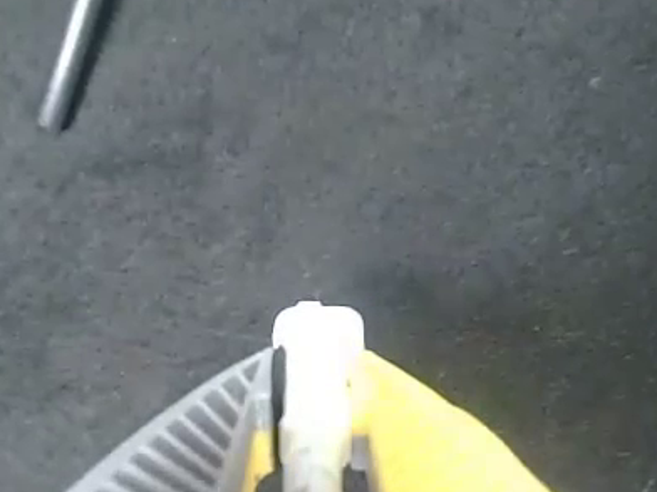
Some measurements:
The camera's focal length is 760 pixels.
**Distance, the spot at (428, 298) to the small white two-prong plug seen at (314, 415)?**
1.6 inches

**Can you estimate how far the spot at (121, 417) is from the spot at (19, 19)?**
3.1 inches

**Tell which is farther away: the spot at (351, 251) or the small white two-prong plug seen at (314, 415).**
The spot at (351, 251)

